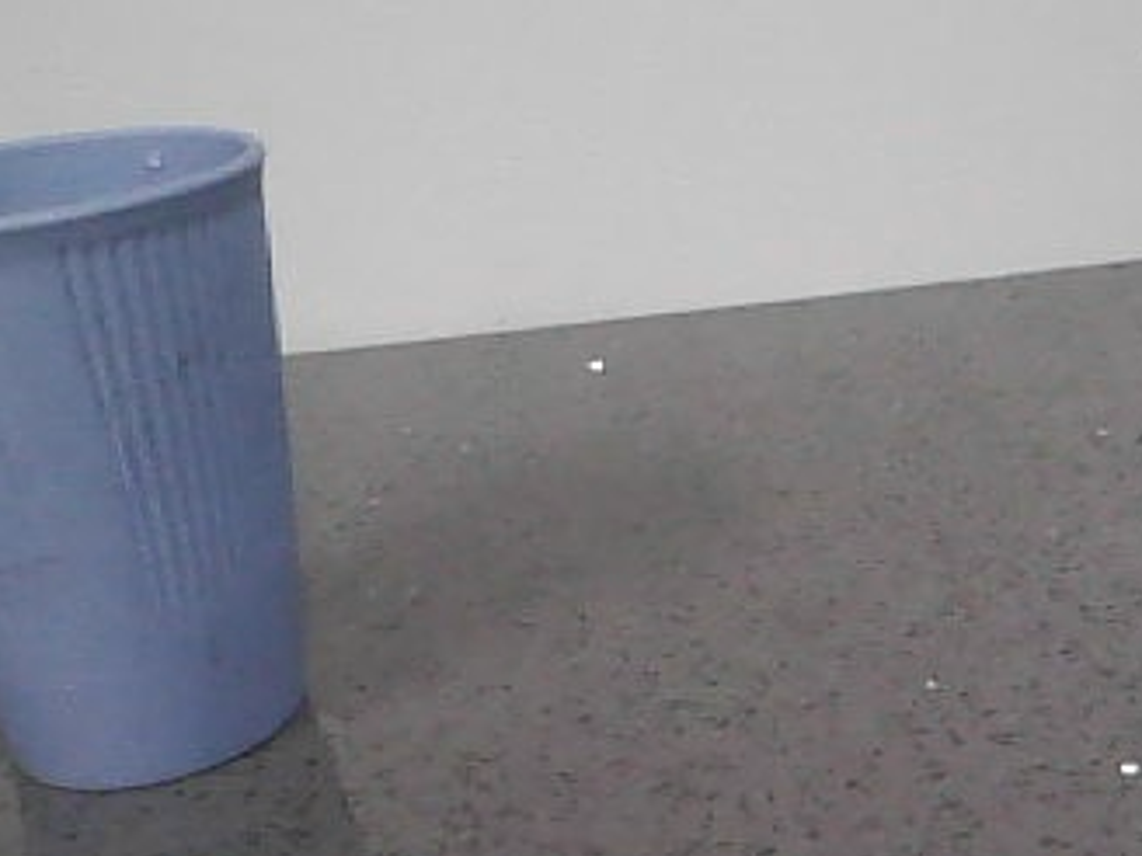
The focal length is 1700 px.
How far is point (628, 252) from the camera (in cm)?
56.5
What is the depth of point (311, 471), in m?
0.463
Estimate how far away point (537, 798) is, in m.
0.301
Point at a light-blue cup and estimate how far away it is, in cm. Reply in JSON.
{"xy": [40, 318], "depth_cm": 27.3}
